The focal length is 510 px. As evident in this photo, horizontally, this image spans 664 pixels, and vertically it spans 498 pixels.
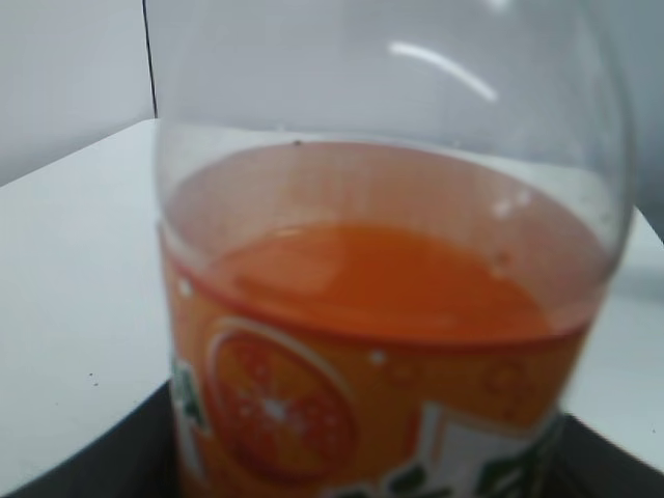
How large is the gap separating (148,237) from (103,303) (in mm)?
85

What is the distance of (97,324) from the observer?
0.957 ft

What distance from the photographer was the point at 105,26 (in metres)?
0.572

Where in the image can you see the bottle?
[384,311]

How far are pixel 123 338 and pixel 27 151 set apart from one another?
32.3 cm

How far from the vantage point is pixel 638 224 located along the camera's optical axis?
1.436ft

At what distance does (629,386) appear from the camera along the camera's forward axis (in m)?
0.264

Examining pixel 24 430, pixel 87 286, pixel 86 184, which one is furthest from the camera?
pixel 86 184

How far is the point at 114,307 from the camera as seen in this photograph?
0.306 meters

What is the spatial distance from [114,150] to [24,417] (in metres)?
0.368

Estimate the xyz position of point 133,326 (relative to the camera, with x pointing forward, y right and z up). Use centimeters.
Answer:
(29.2, -11.3, -5.4)

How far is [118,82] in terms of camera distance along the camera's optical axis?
60.6 centimetres

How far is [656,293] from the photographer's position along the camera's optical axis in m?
0.344

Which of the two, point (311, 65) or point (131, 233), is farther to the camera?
point (311, 65)

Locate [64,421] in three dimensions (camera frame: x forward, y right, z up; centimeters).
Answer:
(23.1, -12.0, -8.5)

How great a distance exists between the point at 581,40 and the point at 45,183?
523 millimetres

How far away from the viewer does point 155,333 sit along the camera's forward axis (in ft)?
0.941

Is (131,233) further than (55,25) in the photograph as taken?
No
